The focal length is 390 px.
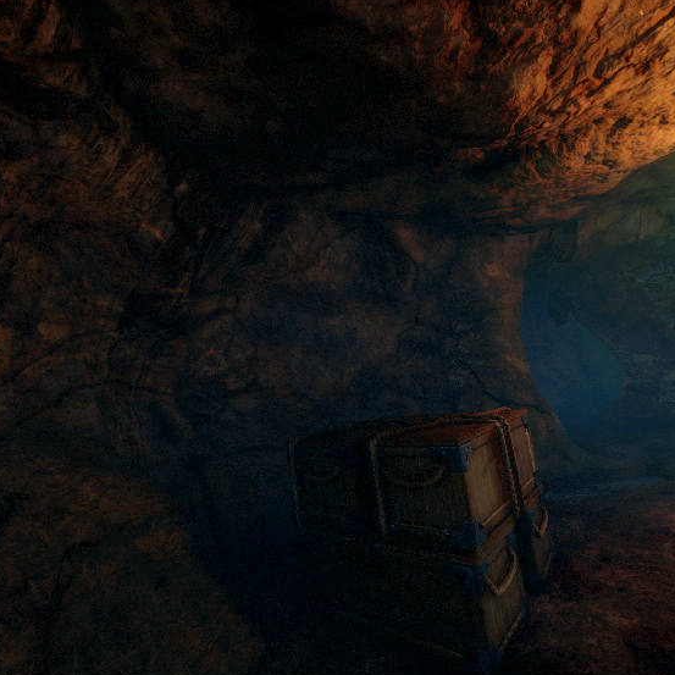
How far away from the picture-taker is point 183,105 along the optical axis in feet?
12.0

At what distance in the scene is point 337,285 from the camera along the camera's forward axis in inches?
299

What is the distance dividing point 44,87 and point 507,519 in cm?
514

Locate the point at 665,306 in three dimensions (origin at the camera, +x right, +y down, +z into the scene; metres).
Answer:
(8.43, -0.81, 10.29)

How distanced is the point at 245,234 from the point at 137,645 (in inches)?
189

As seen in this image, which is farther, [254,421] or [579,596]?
[254,421]

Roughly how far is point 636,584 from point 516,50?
196 inches

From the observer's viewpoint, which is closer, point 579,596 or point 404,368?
point 579,596

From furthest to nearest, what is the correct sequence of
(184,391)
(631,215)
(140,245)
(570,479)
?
1. (631,215)
2. (570,479)
3. (184,391)
4. (140,245)

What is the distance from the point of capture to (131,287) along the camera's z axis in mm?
4814

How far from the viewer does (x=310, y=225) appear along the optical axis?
21.7ft

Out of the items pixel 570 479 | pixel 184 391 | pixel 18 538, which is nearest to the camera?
pixel 18 538

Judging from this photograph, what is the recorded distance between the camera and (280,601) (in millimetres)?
4325

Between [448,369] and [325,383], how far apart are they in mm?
3105

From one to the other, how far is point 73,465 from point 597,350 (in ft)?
68.1

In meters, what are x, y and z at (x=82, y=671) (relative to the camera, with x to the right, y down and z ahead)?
(-1.82, 2.37, 2.83)

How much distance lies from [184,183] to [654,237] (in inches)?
412

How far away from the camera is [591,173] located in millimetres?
5330

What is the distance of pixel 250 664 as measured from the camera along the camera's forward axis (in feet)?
10.9

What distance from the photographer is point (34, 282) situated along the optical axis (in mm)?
4007

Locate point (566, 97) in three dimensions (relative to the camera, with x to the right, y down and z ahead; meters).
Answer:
(2.00, -2.11, 3.39)

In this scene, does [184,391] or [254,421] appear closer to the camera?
[184,391]

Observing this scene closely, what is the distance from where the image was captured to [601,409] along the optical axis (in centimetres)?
1578
